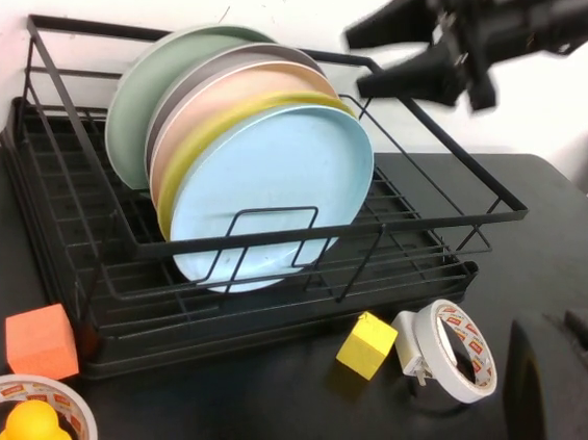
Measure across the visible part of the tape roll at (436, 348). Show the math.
Actual span: about 9.3 cm
Opposite edges: (432, 304), (479, 398)
Span in pixels = sqrt((479 - 432)^2 + (398 - 304)^2) = 105 px
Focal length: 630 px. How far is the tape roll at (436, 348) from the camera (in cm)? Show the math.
Distance from the camera = focal length * actual span / span in pixels = 630 * 9.3 / 105 = 55.8 cm
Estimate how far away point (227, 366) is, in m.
0.515
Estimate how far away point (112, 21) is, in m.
0.628
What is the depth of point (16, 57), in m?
0.604
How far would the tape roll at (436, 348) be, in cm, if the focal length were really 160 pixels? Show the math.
Distance from the camera = focal length * actual span / span in pixels = 160 * 9.3 / 105 = 14.2 cm
